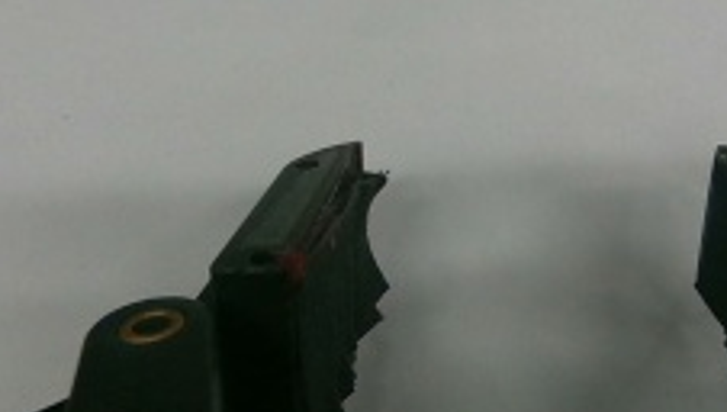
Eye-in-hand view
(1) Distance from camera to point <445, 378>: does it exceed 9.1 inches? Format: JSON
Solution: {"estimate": false}
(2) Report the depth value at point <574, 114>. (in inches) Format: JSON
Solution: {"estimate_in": 5.4}
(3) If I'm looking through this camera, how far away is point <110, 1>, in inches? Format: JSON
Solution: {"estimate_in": 6.4}
